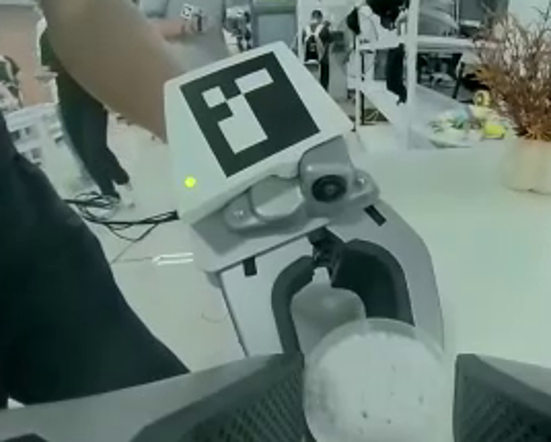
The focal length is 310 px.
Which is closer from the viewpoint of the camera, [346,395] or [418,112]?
[346,395]

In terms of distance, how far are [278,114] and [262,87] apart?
0.057ft

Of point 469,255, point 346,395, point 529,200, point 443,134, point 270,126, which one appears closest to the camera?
point 346,395

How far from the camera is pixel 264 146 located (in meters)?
0.152

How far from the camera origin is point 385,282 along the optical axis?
0.567ft

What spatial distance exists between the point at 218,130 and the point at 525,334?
0.256m

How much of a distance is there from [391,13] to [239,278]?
5.528ft

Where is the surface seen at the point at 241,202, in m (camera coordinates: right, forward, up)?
(-0.018, 0.166, 0.009)

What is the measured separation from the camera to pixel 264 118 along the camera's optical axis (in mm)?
154

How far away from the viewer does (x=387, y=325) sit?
0.127 meters

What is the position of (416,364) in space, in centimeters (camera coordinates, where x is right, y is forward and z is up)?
(5.4, 11.3, -6.1)

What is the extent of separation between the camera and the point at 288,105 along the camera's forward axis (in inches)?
6.13

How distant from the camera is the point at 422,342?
11.8 cm

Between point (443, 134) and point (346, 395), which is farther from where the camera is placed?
point (443, 134)

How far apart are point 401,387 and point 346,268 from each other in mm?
92

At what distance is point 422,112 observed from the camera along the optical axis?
1.394 metres

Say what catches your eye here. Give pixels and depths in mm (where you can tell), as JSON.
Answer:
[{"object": "container", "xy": [321, 311]}, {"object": "round translucent lid", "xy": [375, 389], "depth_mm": 114}]

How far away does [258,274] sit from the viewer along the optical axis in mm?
165
